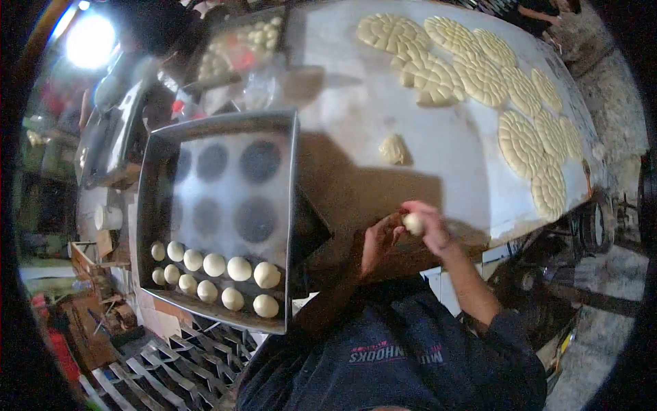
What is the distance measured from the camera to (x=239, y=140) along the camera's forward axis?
15.81 inches

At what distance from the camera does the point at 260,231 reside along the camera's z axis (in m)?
0.375

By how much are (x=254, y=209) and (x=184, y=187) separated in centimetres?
20.2

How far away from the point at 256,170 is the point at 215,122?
0.170 metres

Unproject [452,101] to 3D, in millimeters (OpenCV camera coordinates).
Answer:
(379, -326, 545)

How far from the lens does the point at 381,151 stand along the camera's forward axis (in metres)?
0.535

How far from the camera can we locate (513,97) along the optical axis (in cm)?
54.4

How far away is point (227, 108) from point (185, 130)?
20.8cm

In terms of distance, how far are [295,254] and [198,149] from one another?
330 millimetres

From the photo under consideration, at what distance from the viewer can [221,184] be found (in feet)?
1.296

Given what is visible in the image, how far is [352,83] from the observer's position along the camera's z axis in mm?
572

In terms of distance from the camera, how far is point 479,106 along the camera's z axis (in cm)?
54.3

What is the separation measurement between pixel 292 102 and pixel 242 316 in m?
0.575

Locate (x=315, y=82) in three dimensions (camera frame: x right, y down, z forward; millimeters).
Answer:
(-61, -374, 578)

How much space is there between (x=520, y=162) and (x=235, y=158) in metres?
0.867

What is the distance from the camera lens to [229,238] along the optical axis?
1.239ft

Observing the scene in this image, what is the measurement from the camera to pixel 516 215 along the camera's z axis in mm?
502

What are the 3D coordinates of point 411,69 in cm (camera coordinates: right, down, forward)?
(25.0, -43.5, 55.6)
